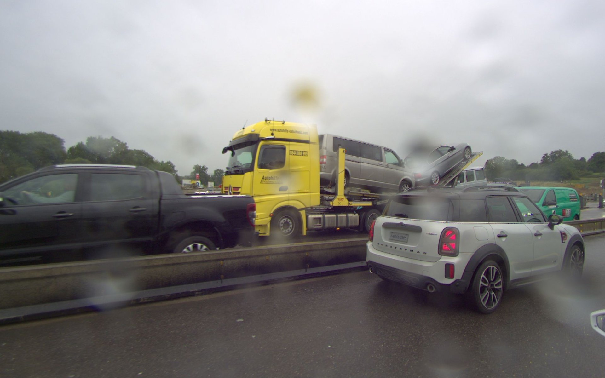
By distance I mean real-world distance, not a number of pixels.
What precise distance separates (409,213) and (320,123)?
6802mm

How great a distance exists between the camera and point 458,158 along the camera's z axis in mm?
14833

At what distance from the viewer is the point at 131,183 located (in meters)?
4.78

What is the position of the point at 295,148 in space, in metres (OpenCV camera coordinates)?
(-0.29, -1.31, 9.81)

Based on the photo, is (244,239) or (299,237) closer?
(244,239)

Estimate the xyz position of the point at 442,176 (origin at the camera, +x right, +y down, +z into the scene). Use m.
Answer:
(6.29, -0.63, 14.20)

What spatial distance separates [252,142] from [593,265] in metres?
9.35

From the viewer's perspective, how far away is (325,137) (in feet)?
33.6

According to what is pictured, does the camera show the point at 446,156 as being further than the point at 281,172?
Yes

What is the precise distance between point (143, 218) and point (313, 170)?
6.11 m

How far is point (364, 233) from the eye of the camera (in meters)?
3.98

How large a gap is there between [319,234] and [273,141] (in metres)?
3.28

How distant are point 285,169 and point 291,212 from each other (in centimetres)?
129

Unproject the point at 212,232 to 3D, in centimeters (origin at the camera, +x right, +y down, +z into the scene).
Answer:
(-165, 70, 555)

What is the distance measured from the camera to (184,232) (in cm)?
507

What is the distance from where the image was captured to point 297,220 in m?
9.84

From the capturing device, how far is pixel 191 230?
5106mm

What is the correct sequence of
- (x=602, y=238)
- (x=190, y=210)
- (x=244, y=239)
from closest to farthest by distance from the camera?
1. (x=190, y=210)
2. (x=244, y=239)
3. (x=602, y=238)

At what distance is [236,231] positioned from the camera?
5.81 metres

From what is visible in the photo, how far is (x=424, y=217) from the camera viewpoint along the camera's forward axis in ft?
11.8

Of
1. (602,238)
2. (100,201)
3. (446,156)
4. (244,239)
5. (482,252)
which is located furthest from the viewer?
(446,156)

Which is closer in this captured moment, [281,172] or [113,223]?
[113,223]

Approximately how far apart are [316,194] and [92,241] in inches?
266
